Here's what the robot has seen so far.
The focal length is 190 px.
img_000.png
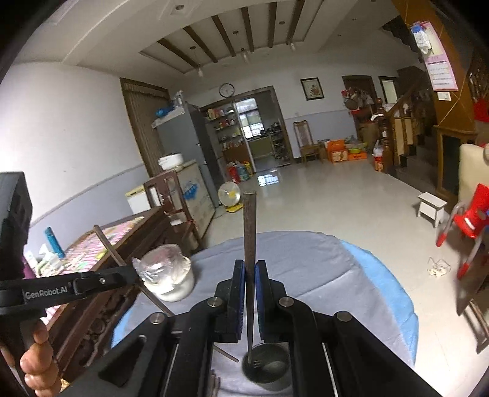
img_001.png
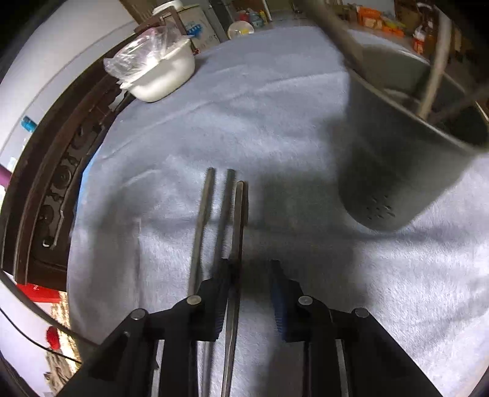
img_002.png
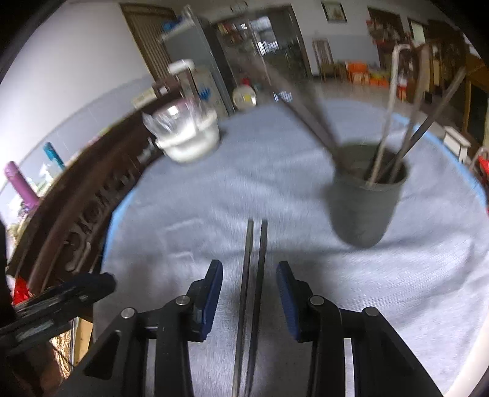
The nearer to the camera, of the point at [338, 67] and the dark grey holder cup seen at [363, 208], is the dark grey holder cup seen at [363, 208].
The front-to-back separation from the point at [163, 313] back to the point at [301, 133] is 0.3 m.
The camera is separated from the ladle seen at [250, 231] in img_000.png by 0.1 m.
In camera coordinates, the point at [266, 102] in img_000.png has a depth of 4.1 m.
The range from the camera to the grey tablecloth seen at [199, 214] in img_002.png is 0.3 m.
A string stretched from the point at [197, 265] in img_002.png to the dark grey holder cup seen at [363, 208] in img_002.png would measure 0.2 m.
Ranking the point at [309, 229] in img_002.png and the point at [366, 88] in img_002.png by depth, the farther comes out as the point at [366, 88] in img_002.png.
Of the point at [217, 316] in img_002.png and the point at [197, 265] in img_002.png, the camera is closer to the point at [217, 316] in img_002.png.
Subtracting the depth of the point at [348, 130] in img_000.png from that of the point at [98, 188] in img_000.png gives -2.5 m.
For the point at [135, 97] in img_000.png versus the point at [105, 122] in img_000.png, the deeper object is the point at [135, 97] in img_000.png.
